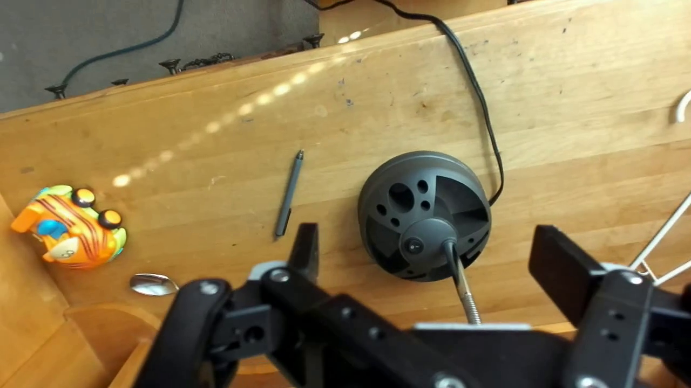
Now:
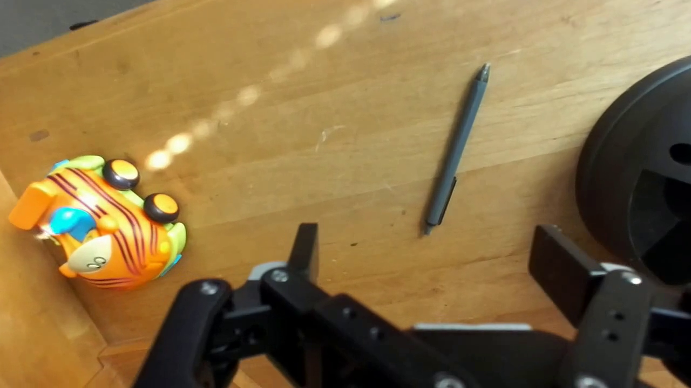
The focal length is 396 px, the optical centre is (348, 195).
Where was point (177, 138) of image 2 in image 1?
[121, 177]
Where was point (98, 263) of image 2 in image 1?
[69, 253]
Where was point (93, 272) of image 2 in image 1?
[65, 259]
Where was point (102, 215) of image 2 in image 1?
[72, 225]
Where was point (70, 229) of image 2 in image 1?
[50, 232]
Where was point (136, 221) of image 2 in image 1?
[93, 228]
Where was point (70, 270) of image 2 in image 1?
[50, 258]
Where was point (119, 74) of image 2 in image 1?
[83, 137]
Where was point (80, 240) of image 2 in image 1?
[56, 239]
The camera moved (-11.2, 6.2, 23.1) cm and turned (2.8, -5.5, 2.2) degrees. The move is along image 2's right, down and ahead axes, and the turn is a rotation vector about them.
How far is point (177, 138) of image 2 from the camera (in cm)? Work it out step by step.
Same point in image 1: (121, 177)
Lens distortion: small
Without the rotation = (121, 177) rotated by (-2.8, 5.5, -2.2) degrees = (169, 204)
Parallax in y = 204 - 138 = 66 px
Pixels from centre = 204 - 195 = 9 px
Depth = (focal length · move down - pixels from centre · move ahead) / parallax = (396 · 6.2 - 9 · 23.1) / 66 = (2455.2 - 207.9) / 66 = 2247.3 / 66 = 34.1 cm
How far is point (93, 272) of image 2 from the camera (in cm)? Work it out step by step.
Same point in image 1: (65, 259)
Lens distortion: small
Without the rotation = (65, 259) rotated by (-2.8, 5.5, -2.2) degrees = (119, 284)
Parallax in x = 119 - 93 = 26 px
Pixels from centre = 119 - 348 = -229 px
Depth = (focal length · move right - pixels from centre · move ahead) / parallax = (396 · (-11.2) - (-229) · 23.1) / 26 = (-4435.2 - (-5289.9)) / 26 = 854.7 / 26 = 32.9 cm
